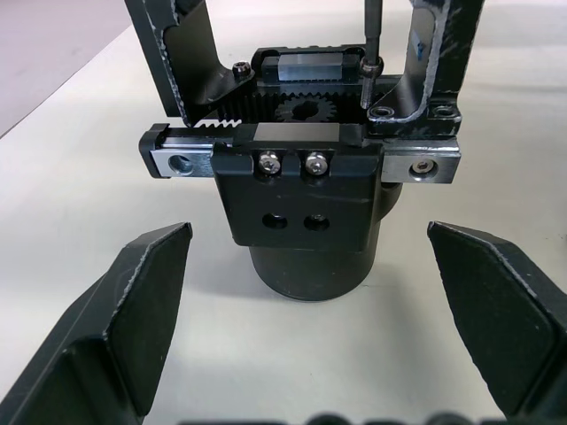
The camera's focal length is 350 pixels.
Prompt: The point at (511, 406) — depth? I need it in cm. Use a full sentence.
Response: The point at (511, 406) sits 7 cm from the camera.

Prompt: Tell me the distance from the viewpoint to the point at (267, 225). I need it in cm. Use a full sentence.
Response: The camera is separated from the point at (267, 225) by 9 cm.

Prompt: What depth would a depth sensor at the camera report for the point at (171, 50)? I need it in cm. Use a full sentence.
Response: The range from the camera to the point at (171, 50) is 8 cm.

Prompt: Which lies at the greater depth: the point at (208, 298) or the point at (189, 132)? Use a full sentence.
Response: Checking the point at (208, 298) against the point at (189, 132), the farther from the camera turns out to be the point at (208, 298).

